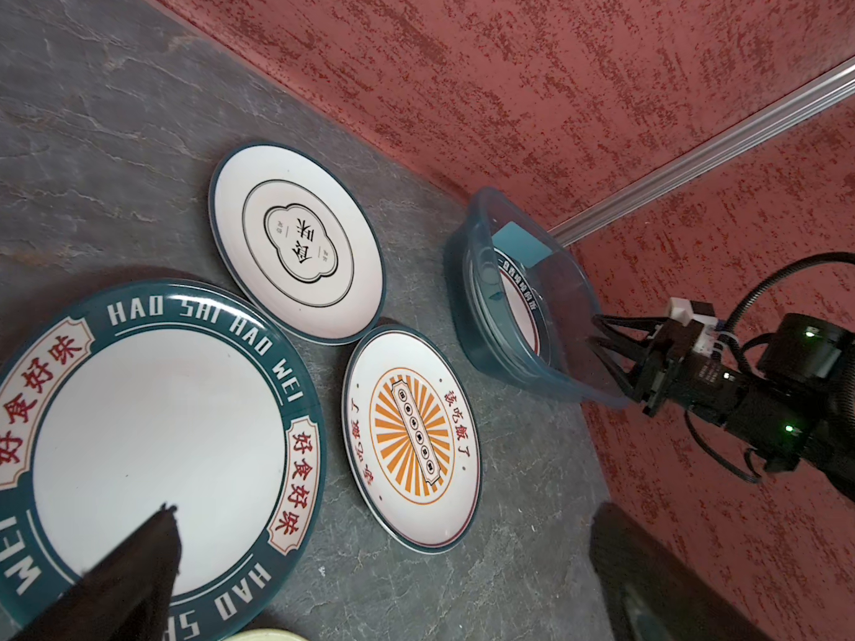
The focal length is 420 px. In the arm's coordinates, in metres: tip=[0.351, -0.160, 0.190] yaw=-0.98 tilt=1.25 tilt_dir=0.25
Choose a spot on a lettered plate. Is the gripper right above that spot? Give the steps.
Lettered plate: pixel (156, 403)
Going straight down, the gripper lands at: (109, 586)
Offset right in the picture ≈ -0.007 m (measured parallel to the ground, though from here the point appears right of the landing spot)
Offset up in the picture ≈ 0.082 m
Picture right, in the arm's axes = (cos(yaw), sin(yaw)) = (cos(-0.98), sin(-0.98)) = (0.557, -0.830)
Picture up, in the arm's axes = (-sin(yaw), cos(yaw)) = (0.830, 0.557)
Move = offset right · picture right + offset up · picture up = -0.007 · (0.557, -0.830) + 0.082 · (0.830, 0.557) = (0.064, 0.051) m
Goal = tip + move = (0.351, -0.160) + (0.064, 0.051) = (0.415, -0.109) m
Length of the move = √(0.064² + 0.051²) = 0.082 m
Lined up (within 0.02 m)? 0.082 ≥ 0.02, so no
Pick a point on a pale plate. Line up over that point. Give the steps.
Pale plate: pixel (409, 416)
Going straight down, the gripper lands at: (109, 586)
Offset right in the picture ≈ 0.205 m
Offset up in the picture ≈ 0.130 m
Picture right, in the arm's axes = (cos(yaw), sin(yaw)) = (cos(-0.98), sin(-0.98)) = (0.557, -0.830)
Picture up, in the arm's axes = (-sin(yaw), cos(yaw)) = (0.830, 0.557)
Move = offset right · picture right + offset up · picture up = 0.205 · (0.557, -0.830) + 0.130 · (0.830, 0.557) = (0.222, -0.098) m
Goal = tip + move = (0.351, -0.160) + (0.222, -0.098) = (0.573, -0.258) m
Length of the move = √(0.222² + (-0.098)²) = 0.243 m
Lined up before moving (within 0.02 m)? 0.243 ≥ 0.02, so no
